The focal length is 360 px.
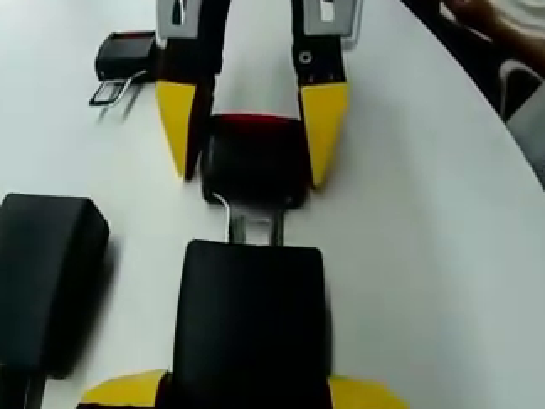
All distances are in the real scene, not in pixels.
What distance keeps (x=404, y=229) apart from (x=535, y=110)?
0.600ft

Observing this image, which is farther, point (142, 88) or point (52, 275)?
point (142, 88)

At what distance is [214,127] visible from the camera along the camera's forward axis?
0.171 metres

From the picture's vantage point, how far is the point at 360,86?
0.818ft

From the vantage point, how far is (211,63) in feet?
0.555

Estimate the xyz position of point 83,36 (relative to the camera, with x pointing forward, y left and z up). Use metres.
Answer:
(0.288, 0.182, 0.169)

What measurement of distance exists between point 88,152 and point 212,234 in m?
0.096

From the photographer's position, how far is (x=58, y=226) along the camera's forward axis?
122 millimetres

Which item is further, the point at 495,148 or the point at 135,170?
the point at 495,148

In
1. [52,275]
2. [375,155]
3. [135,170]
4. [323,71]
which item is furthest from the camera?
[375,155]

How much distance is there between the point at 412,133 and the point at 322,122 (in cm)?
9.5

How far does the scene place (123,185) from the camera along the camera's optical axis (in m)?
0.174

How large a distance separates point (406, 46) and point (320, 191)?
0.734 ft

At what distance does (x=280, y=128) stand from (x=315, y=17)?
0.185 feet

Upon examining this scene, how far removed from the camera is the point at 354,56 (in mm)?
281

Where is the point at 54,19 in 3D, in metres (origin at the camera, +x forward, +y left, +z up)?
(0.325, 0.252, 0.224)

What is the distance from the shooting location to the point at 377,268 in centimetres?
15.7

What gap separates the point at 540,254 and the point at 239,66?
0.243 m

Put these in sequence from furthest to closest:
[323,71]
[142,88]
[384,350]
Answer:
[142,88]
[323,71]
[384,350]

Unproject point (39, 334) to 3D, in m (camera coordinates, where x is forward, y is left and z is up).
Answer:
(0.101, 0.082, -0.046)

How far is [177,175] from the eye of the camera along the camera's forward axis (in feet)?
0.596

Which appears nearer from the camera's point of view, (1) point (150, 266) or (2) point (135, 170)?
(1) point (150, 266)

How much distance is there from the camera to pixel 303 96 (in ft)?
0.510
